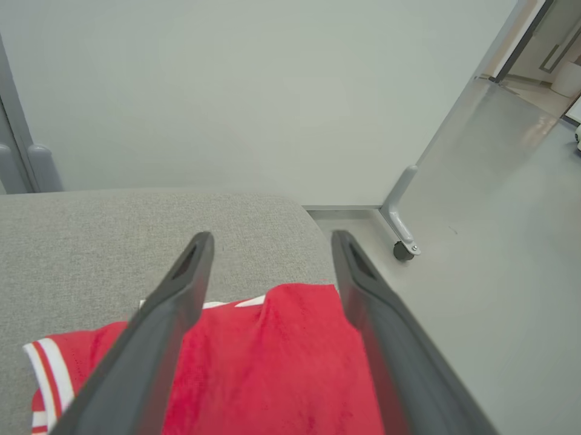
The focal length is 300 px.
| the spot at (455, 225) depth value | 129.4 cm |
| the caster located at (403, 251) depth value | 101.0 cm |
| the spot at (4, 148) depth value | 52.1 cm |
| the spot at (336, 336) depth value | 21.9 cm |
